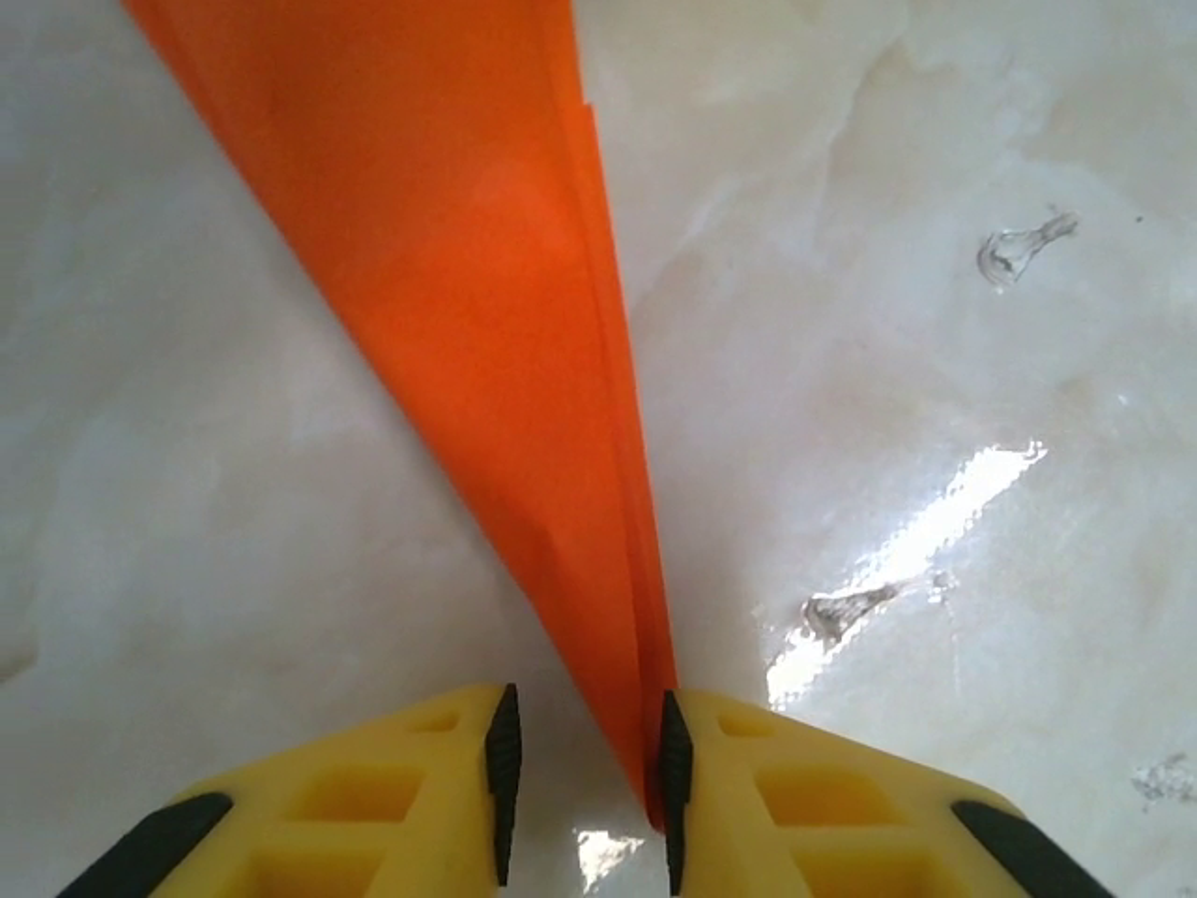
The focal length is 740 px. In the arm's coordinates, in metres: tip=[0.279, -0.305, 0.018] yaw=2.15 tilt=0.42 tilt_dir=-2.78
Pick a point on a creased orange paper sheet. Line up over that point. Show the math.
Creased orange paper sheet: at (414, 141)
Spot straight below the gripper: (589, 712)
Error right in the picture ≈ -0.022 m
Error up in the picture ≈ 0.072 m
Picture right, in the arm's axes = (cos(yaw), sin(yaw)) = (cos(2.15), sin(2.15)) = (-0.547, 0.837)
Picture up, in the arm's axes = (-sin(yaw), cos(yaw)) = (-0.837, -0.547)
Move = error right * picture right + error up * picture up = -0.022 * (-0.547, 0.837) + 0.072 * (-0.837, -0.547) = (-0.048, -0.058) m
Target = tip + move = (0.279, -0.305) + (-0.048, -0.058) = (0.231, -0.363) m
Distance to move = sqrt((-0.048)^2 + (-0.058)^2) = 0.075 m
Lined up before the move (within 0.02 m)? 0.075 >= 0.02, so no
